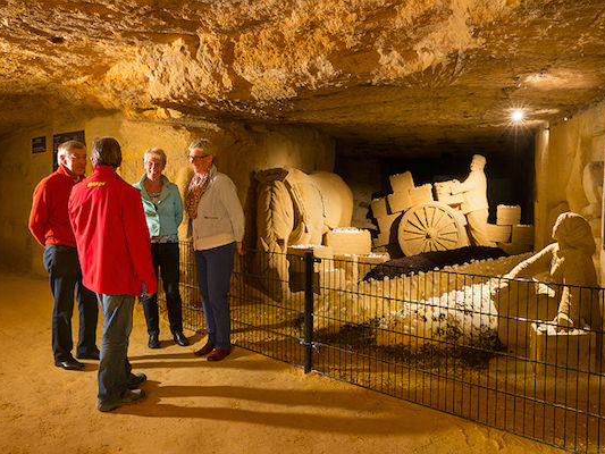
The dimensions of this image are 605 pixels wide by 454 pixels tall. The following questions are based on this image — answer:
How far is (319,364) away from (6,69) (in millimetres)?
4146

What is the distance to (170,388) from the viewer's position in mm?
3099

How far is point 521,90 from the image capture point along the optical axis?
3917mm

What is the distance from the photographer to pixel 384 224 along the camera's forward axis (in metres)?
9.20

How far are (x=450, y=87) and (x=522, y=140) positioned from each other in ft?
20.2

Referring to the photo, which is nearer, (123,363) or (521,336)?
(123,363)

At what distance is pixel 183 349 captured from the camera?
3887 millimetres

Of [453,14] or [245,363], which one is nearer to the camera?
[453,14]

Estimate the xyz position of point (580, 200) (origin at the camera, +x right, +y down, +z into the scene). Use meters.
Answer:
(2.96, -0.28, 4.49)

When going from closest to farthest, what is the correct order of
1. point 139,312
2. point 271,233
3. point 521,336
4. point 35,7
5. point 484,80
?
1. point 35,7
2. point 484,80
3. point 521,336
4. point 139,312
5. point 271,233

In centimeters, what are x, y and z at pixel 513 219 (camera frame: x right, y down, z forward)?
(415, -15, 834)

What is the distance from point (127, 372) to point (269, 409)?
1.08 m

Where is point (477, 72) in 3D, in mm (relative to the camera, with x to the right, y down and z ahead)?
(1376, -1219, 3347)

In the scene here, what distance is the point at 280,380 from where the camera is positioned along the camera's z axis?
3.25m

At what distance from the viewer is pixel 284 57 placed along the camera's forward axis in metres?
3.41

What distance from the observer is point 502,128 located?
7.14m

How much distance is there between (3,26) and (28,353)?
263 cm

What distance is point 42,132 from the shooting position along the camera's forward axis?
21.0 feet

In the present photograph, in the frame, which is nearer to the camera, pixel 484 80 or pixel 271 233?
pixel 484 80

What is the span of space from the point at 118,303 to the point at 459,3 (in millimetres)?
2712

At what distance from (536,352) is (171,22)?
3.95 m

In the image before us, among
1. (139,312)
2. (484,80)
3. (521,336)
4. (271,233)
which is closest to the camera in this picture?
(484,80)

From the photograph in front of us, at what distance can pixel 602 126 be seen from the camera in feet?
13.2
